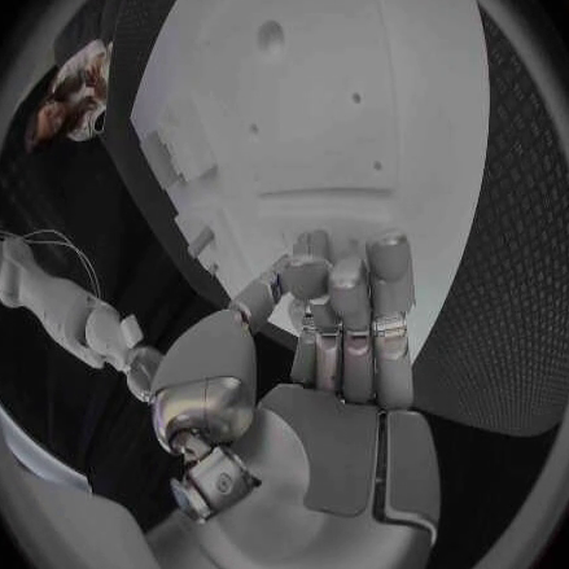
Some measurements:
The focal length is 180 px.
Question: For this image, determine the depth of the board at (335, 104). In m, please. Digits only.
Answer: 0.067

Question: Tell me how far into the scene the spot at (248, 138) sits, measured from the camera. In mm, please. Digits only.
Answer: 107

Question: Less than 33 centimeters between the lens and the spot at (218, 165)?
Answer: yes

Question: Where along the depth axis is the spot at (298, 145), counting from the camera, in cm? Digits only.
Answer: 9.3

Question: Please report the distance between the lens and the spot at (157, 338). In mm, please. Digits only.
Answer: 1023

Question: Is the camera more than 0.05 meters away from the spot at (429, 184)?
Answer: yes

